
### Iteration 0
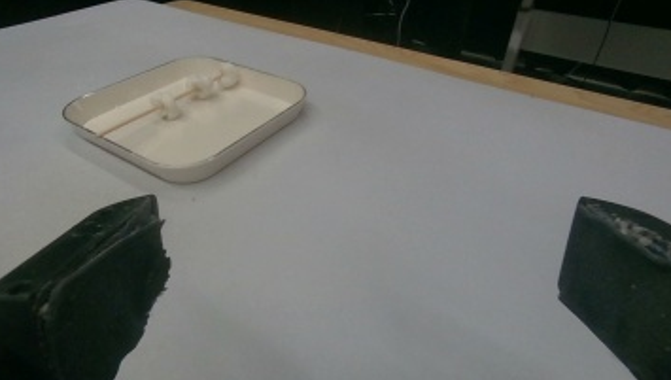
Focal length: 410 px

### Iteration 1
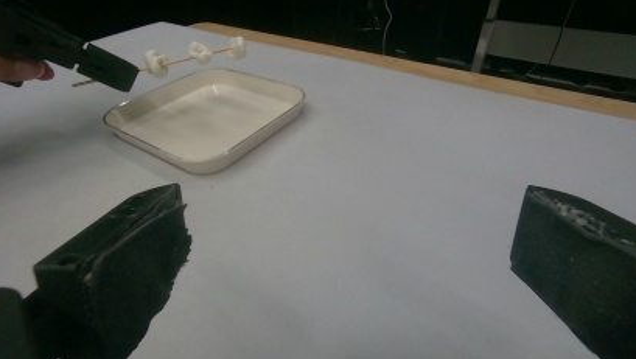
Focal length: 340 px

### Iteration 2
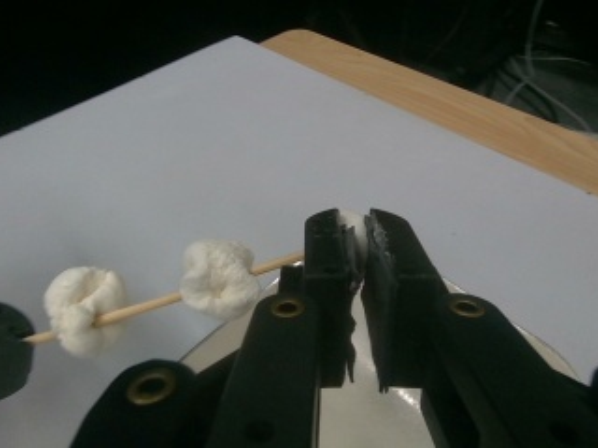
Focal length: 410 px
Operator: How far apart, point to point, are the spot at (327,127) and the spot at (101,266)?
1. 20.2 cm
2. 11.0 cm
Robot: 1
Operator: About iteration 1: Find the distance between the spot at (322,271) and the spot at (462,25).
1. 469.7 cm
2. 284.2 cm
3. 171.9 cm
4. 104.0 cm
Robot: 3
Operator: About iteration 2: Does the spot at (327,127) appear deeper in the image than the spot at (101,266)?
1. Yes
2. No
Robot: 1
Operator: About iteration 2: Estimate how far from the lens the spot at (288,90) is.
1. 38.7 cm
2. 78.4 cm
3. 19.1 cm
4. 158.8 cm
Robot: 1
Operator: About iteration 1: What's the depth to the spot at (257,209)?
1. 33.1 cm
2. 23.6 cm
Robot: 2
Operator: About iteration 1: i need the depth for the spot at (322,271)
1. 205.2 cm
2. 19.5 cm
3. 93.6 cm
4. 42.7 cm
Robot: 2
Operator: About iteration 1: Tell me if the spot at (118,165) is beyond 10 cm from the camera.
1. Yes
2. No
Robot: 1
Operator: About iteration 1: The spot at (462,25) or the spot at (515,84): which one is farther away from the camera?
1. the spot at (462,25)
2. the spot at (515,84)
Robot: 1
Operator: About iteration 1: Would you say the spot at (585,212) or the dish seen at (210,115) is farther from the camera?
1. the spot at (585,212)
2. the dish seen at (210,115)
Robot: 2
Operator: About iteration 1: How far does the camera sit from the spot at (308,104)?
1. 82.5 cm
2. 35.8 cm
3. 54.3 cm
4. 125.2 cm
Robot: 2
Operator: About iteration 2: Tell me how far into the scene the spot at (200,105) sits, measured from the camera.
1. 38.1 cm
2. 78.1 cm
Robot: 1
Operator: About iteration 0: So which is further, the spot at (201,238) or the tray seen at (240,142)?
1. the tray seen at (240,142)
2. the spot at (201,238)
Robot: 1
